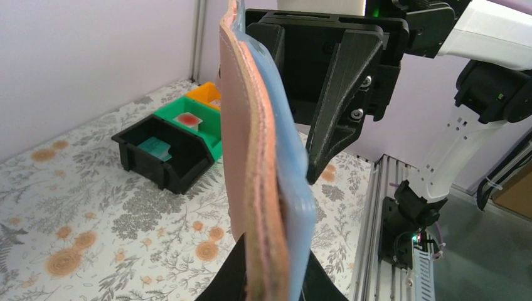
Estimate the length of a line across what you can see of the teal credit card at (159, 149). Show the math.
Real size ~ 6.6 cm
Edge pixels: (145, 141), (170, 155)
Apparent size = sqrt((170 - 145)**2 + (155 - 141)**2) = 29 px
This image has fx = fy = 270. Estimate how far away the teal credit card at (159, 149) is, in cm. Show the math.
Distance = focal length * real size / apparent size = 270 * 6.6 / 29 = 61.4 cm
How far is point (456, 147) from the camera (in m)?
0.45
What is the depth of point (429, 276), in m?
0.56
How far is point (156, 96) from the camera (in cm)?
83.1
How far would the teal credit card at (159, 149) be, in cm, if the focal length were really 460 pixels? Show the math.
Distance = focal length * real size / apparent size = 460 * 6.6 / 29 = 104.7 cm
